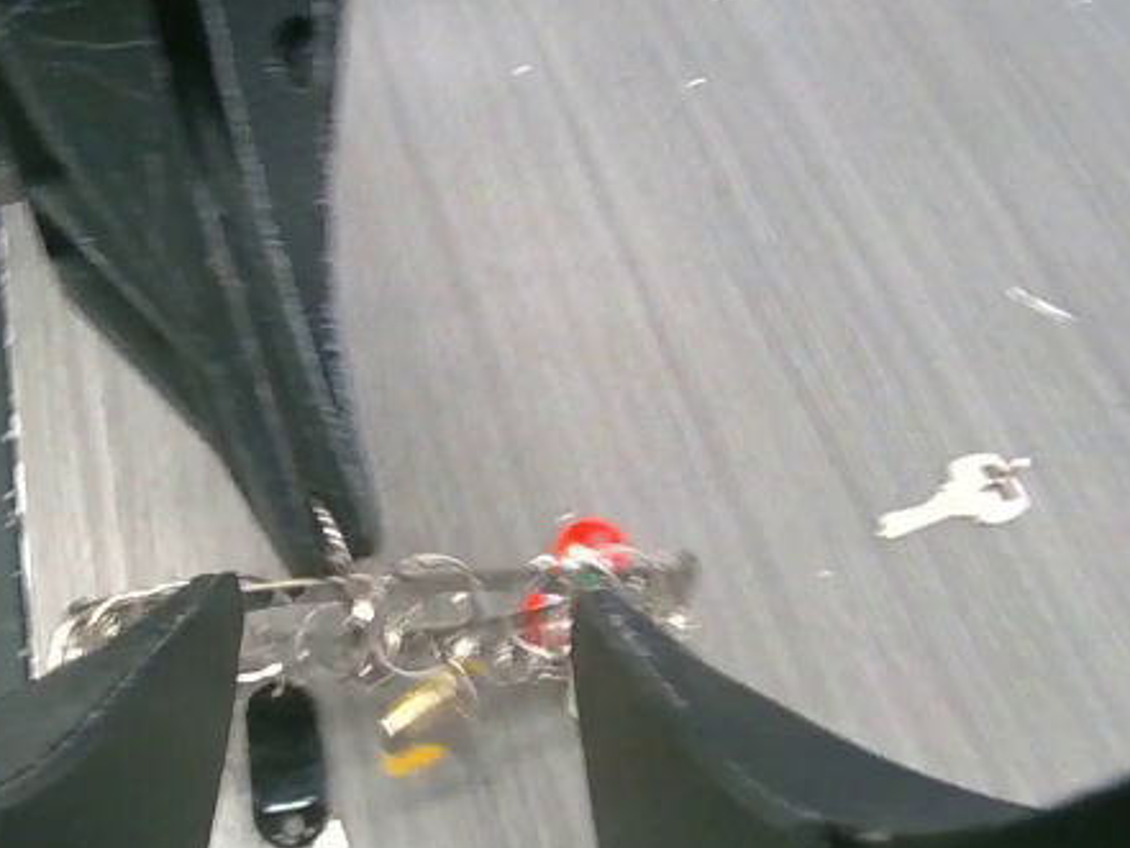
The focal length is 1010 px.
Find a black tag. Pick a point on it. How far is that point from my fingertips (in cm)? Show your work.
Where the fingertips would meet: pixel (400, 612), depth ≈ 14.9 cm
Black tag: pixel (283, 762), depth ≈ 29.1 cm
Ahead = object depth − fingertip depth = 29.1 − 14.9 = 14.2 cm
Right of the fingertips ≈ -3.7 cm
Down from the fingertips ≈ 6.1 cm
Total distance = √(ahead² + right² + down²) = √(14.2² + (-3.7)² + 6.1²) = 15.9 cm
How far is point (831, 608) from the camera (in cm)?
31.6
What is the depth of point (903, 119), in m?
0.41
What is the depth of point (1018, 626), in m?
0.31
